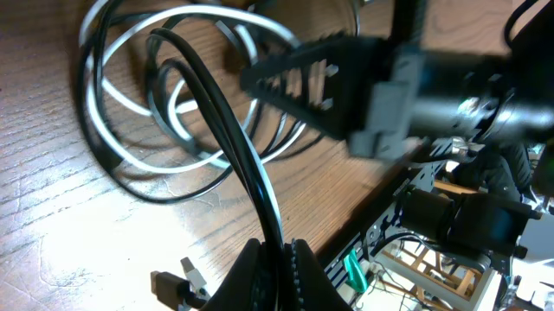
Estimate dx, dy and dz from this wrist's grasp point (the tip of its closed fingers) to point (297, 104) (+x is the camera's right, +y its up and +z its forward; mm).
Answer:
(13, 67, 88)

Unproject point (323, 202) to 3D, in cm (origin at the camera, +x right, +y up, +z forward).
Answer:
(5.3, -5.6, 33.6)

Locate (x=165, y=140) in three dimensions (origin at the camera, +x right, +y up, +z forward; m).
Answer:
(-0.078, 0.011, 0.194)

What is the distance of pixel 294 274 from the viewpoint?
0.073 meters

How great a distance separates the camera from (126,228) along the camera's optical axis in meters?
0.191

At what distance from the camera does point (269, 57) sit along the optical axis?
17.9 cm

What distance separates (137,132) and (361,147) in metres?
0.139

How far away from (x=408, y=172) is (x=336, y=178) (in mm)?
169

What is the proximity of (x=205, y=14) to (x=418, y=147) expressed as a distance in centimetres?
41.3

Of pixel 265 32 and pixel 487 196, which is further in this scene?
pixel 487 196

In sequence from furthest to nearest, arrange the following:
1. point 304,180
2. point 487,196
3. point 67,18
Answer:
point 487,196 > point 304,180 > point 67,18

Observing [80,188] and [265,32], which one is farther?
[265,32]

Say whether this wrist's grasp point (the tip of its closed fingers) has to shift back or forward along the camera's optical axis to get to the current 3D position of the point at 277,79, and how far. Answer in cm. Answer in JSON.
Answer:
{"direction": "forward", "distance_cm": 9.0}

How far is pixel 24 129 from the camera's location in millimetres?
144

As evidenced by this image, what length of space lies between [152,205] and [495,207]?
0.365 meters

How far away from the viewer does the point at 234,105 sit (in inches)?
8.79

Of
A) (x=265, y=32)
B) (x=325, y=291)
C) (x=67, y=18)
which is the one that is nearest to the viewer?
(x=325, y=291)

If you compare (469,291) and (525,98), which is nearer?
(525,98)

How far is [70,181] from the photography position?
162 millimetres

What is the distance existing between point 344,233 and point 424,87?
0.261m

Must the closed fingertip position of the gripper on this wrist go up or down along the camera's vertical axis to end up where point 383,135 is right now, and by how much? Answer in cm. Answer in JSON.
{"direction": "up", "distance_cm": 4.5}

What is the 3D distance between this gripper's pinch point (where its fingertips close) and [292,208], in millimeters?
207

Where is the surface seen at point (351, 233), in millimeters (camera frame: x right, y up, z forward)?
(96, -104, 373)

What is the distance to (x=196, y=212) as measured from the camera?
22.5 cm

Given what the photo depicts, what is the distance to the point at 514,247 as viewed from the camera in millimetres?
294

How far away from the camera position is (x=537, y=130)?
0.532 feet

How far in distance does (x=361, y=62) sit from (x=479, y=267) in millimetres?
303
